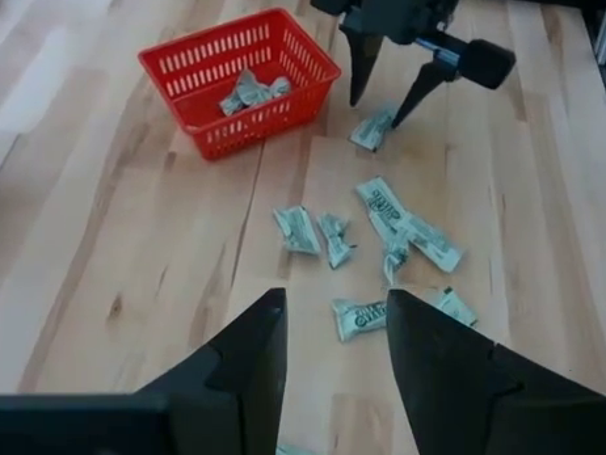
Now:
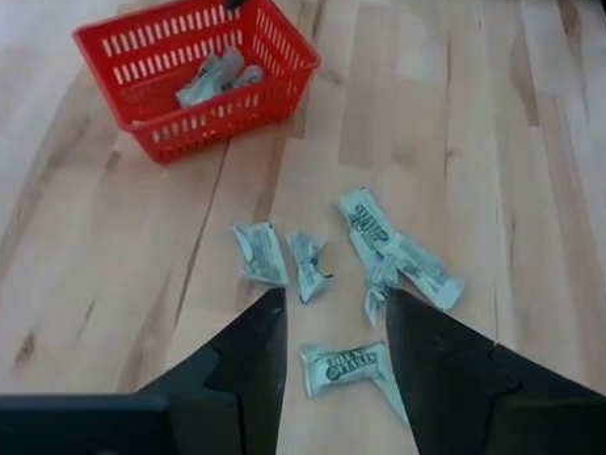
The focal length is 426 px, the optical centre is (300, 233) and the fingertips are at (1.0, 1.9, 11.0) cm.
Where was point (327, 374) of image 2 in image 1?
[356, 322]
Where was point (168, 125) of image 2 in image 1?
[219, 128]
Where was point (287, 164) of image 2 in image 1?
[314, 158]
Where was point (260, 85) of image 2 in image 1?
[290, 94]
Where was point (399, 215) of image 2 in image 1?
[408, 198]
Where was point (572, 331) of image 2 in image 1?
[554, 286]
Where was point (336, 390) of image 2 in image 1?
[363, 335]
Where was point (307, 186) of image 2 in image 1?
[332, 176]
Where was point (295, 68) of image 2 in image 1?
[318, 79]
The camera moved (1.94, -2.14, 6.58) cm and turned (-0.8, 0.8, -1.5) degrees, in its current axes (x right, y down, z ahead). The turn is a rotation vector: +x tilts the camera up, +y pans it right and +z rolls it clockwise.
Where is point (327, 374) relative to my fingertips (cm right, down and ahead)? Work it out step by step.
Same point in image 1: (356, 322)
Lens distortion: small
Corrected for the turn = (356, 322) rotated by (0.8, -0.8, 1.5) degrees = (348, 317)
Parallax in y = 317 - 374 = -57 px
Pixels from centre = 317 - 233 = 84 px
Depth = (focal length * move down - pixels from centre * move ahead) / parallax = (426 * (-2.14) - 84 * 6.58) / (-57) = (-911.64 - 552.72) / (-57) = -1464.36 / (-57) = 25.7 cm
Right of the camera = (x - centre x) * depth / focal length = (327 - 300) * 25.7 / 426 = 1.6 cm
Down from the camera = (y - centre y) * depth / focal length = (374 - 233) * 25.7 / 426 = 8.5 cm
From the fingertips = (right, down, depth) - fingertips = (1.6, 8.5, 25.7) - (1.0, 1.9, 11.0) = (0.6, 6.6, 14.7) cm
Is that point where the fingertips would close? no
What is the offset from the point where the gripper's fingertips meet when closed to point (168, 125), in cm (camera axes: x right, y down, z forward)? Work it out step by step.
Same point in image 1: (219, 128)
Lens distortion: small
Corrected for the turn = (219, 128) rotated by (0.8, -0.8, 1.5) degrees = (215, 119)
Parallax in x = 215 - 168 = 47 px
Pixels from centre = 215 - 300 = -85 px
Depth = (focal length * move right - pixels from centre * move ahead) / parallax = (426 * 1.94 - (-85) * 6.58) / 47 = (826.44 - (-559.3)) / 47 = 1385.74 / 47 = 29.5 cm
Right of the camera = (x - centre x) * depth / focal length = (168 - 300) * 29.5 / 426 = -9.1 cm
Down from the camera = (y - centre y) * depth / focal length = (125 - 233) * 29.5 / 426 = -7.5 cm
From the fingertips = (right, down, depth) - fingertips = (-9.1, -7.5, 29.5) - (1.0, 1.9, 11.0) = (-10.1, -9.4, 18.5) cm
Is that point where the fingertips would close? no
